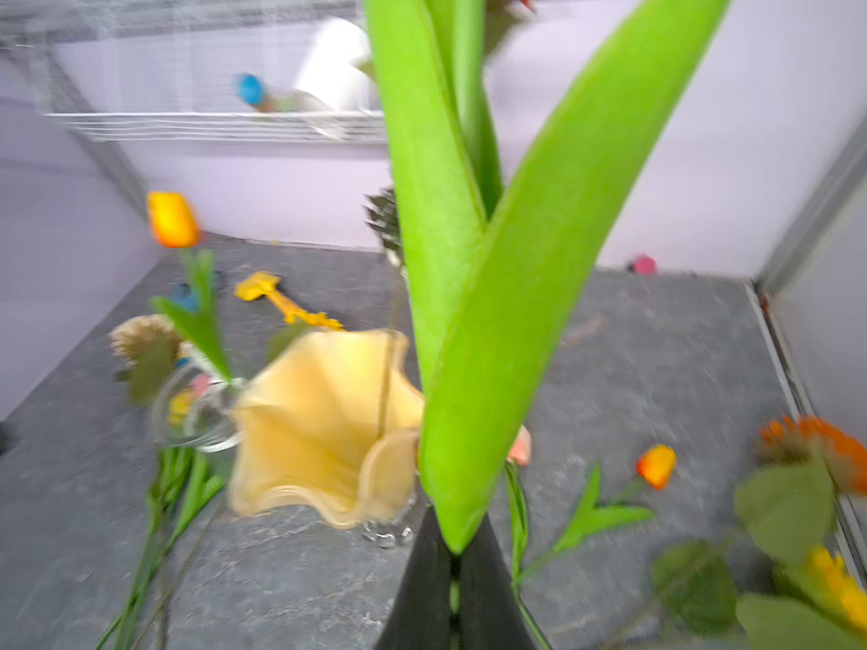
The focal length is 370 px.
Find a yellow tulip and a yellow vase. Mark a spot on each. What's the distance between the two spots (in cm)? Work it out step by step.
Yellow tulip: pixel (173, 225), depth ≈ 30.5 cm
Yellow vase: pixel (316, 458), depth ≈ 30.9 cm
Gap in the image plane ≈ 21.6 cm
Depth gap = 30.9 − 30.5 = 0.4 cm
Distance = √(gap in the image plane² + depth gap²) = √(21.6² + 0.4²) = 21.6 cm
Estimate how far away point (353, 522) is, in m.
0.22
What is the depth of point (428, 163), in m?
0.07
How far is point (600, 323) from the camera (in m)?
0.57
